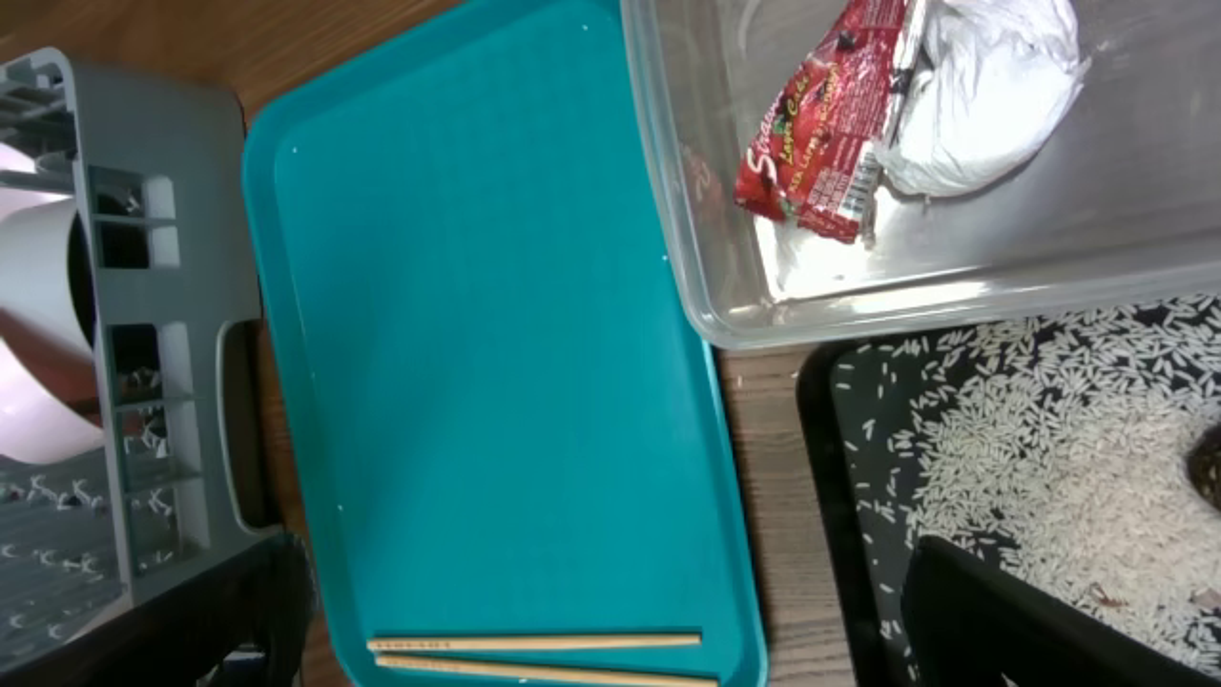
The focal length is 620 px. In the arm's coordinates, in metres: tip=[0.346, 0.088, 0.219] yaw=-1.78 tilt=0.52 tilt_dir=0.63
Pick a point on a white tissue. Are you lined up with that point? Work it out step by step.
White tissue: at (994, 96)
Spot straight below the gripper: (787, 375)
Error right in the picture: about 0.075 m
Error up in the picture: about 0.113 m
Picture right, in the arm's axes = (cos(yaw), sin(yaw)) = (cos(-1.78), sin(-1.78)) = (-0.208, -0.978)
Picture up, in the arm's axes = (-sin(yaw), cos(yaw)) = (0.978, -0.208)
Move = error right * picture right + error up * picture up = 0.075 * (-0.208, -0.978) + 0.113 * (0.978, -0.208) = (0.095, -0.097) m
Target = tip + move = (0.346, 0.088) + (0.095, -0.097) = (0.441, -0.009) m
Length of the move = sqrt(0.095^2 + (-0.097)^2) = 0.136 m
Lined up (within 0.02 m)? 0.136 >= 0.02, so no
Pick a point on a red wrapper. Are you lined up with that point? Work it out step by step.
Red wrapper: at (807, 172)
Spot straight below the gripper: (787, 375)
Error right in the picture: about 0.009 m
Error up in the picture: about 0.093 m
Picture right, in the arm's axes = (cos(yaw), sin(yaw)) = (cos(-1.78), sin(-1.78)) = (-0.208, -0.978)
Picture up, in the arm's axes = (-sin(yaw), cos(yaw)) = (0.978, -0.208)
Move = error right * picture right + error up * picture up = 0.009 * (-0.208, -0.978) + 0.093 * (0.978, -0.208) = (0.089, -0.028) m
Target = tip + move = (0.346, 0.088) + (0.089, -0.028) = (0.435, 0.060) m
Length of the move = sqrt(0.089^2 + (-0.028)^2) = 0.093 m
Lined up (within 0.02 m)? 0.093 >= 0.02, so no
